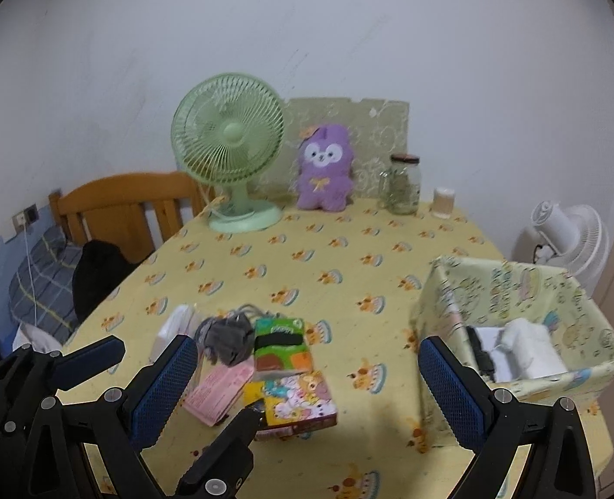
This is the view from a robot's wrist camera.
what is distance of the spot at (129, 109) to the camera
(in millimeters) 657 millimeters
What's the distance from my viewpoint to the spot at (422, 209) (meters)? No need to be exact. 0.65 meters
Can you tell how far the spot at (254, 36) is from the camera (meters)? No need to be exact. 0.54 meters
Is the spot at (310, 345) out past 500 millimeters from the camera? Nope
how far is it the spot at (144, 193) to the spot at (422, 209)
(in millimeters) 860 millimeters
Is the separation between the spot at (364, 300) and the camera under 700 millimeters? Yep
